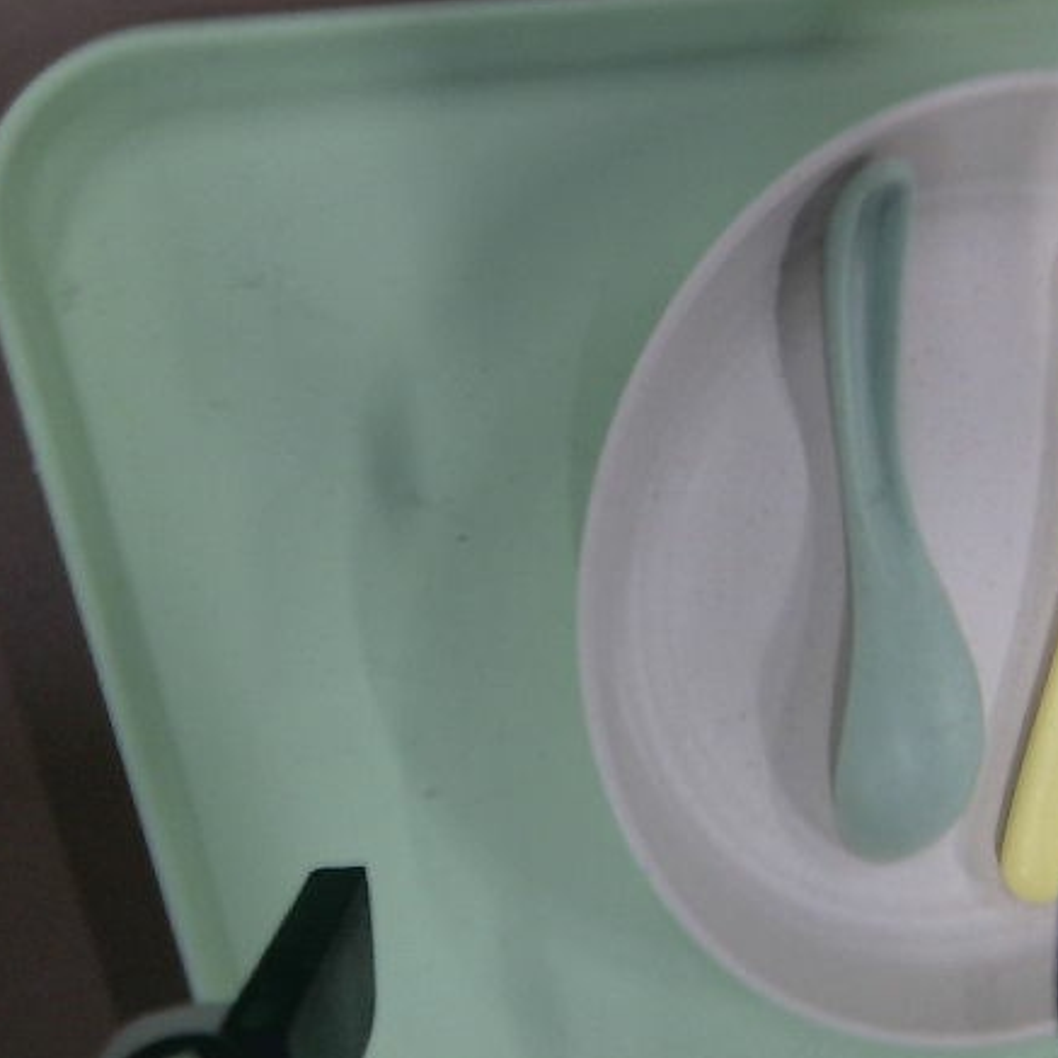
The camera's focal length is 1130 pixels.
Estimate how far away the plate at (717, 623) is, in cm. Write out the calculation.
Actual size ≈ 22.3 cm
Opposite edges: (972, 83), (972, 1039)
Size in the image = 1039 − 83 = 956 px
Distance from the camera = focal length × actual size ÷ size in the image = 1130 × 22.3 ÷ 956 = 26.4 cm
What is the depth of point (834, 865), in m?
0.274
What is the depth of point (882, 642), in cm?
26.1
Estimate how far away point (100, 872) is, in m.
0.239
